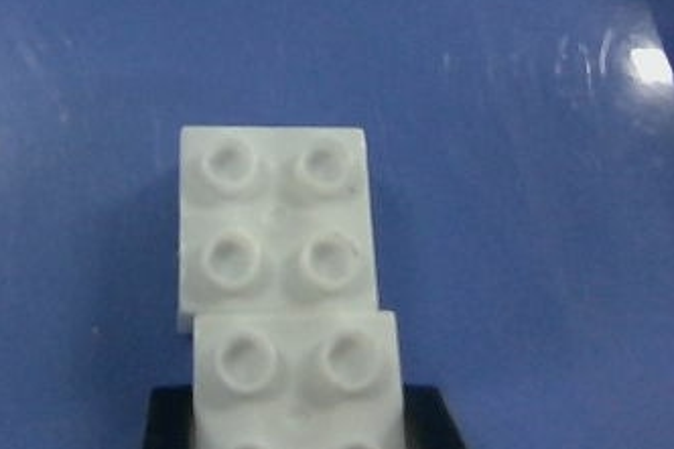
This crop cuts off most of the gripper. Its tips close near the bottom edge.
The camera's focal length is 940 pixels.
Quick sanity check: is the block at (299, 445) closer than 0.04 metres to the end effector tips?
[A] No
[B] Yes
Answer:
B
